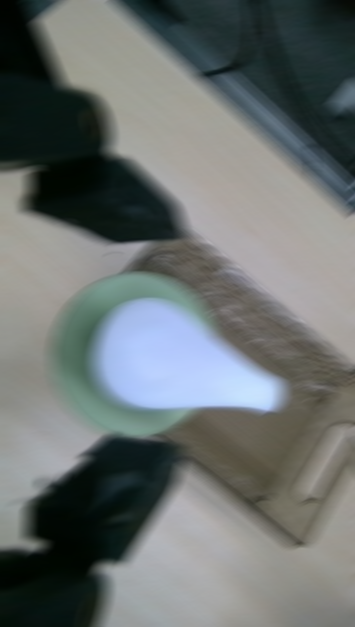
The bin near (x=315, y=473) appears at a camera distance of 35.0 cm.
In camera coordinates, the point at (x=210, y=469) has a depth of 29.2 cm.
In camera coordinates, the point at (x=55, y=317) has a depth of 32.7 cm.
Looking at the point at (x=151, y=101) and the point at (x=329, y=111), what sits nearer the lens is the point at (x=151, y=101).
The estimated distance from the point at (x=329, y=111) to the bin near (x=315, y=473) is 122.7 cm.
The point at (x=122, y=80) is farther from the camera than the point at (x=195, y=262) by 5.4 cm.
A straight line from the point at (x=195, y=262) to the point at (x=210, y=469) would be 19.5 cm long.
